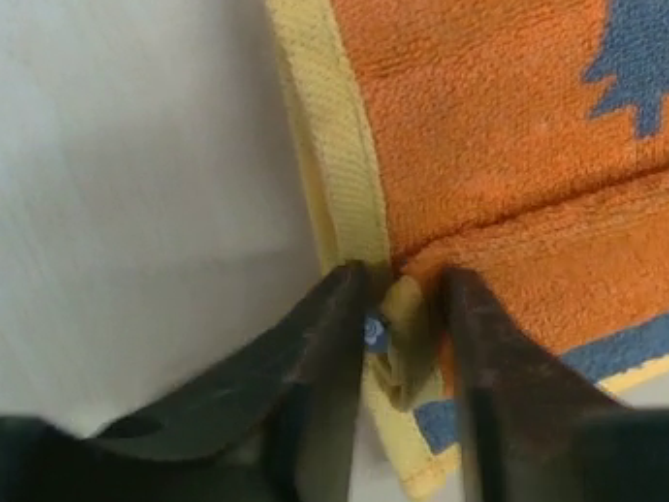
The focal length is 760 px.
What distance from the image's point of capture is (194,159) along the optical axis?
5.82 inches

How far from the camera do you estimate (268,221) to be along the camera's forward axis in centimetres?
15.7

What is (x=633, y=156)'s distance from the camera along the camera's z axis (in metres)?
0.153

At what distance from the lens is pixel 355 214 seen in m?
0.142

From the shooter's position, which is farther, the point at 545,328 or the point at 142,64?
the point at 545,328

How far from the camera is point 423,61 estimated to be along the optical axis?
0.132 m

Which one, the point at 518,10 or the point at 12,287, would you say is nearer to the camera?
the point at 518,10

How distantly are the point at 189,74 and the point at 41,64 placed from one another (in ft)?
0.079

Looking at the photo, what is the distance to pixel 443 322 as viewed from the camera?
153 millimetres

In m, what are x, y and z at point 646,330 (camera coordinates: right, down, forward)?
(0.073, 0.019, 0.170)

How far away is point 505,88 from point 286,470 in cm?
8.5

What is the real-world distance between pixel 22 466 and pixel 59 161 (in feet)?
0.365

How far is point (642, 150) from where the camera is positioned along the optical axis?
0.502ft

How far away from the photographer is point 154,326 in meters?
0.162

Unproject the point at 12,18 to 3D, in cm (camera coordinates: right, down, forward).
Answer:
(-5.3, -3.9, 13.1)

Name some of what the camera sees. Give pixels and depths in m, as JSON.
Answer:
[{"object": "towel", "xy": [586, 113], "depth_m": 0.145}]

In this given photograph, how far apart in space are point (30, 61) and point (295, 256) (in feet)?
0.201

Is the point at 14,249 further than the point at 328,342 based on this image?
Yes
